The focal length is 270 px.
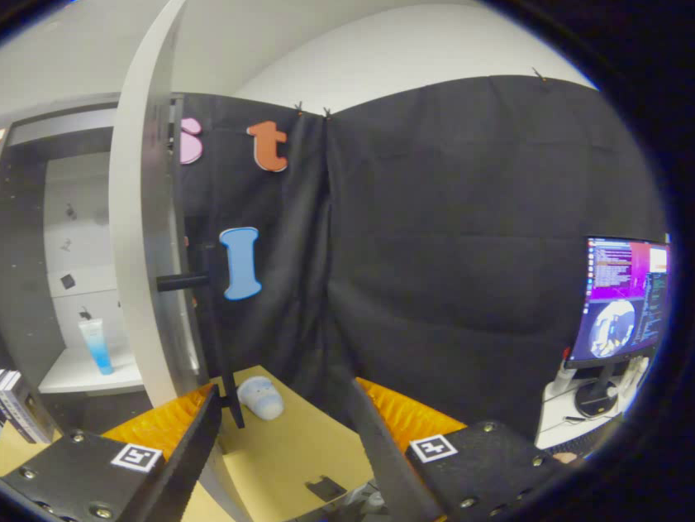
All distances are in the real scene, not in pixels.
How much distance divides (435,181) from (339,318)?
2.548 feet

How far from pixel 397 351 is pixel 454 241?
1.787 ft

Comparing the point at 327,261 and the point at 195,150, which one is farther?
the point at 327,261

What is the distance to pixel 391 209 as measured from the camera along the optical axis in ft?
3.450

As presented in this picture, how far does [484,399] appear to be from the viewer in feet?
2.684

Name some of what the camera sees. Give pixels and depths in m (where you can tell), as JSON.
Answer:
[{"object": "monitor", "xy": [626, 300]}, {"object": "cabinet", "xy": [20, 246]}, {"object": "tan table", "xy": [292, 461], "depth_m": 0.507}, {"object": "dark handle", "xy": [183, 281]}, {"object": "white shelf", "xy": [85, 377], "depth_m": 0.297}]

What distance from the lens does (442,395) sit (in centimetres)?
92.9

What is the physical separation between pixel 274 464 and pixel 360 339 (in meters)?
0.726

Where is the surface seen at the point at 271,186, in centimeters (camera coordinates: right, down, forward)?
(-29.8, -35.8, 105.2)

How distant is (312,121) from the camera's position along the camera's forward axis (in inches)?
47.04

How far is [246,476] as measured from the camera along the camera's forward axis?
0.426 m

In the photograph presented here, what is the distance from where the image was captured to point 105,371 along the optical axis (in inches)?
13.06

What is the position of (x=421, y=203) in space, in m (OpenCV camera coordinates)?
(0.283, -0.246, 0.975)

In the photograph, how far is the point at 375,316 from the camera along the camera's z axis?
1.105 m

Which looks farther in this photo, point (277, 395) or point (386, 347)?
point (386, 347)

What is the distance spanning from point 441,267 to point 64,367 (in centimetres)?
118.2

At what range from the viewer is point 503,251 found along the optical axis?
800 mm

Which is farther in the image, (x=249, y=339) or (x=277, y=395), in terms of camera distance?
(x=249, y=339)
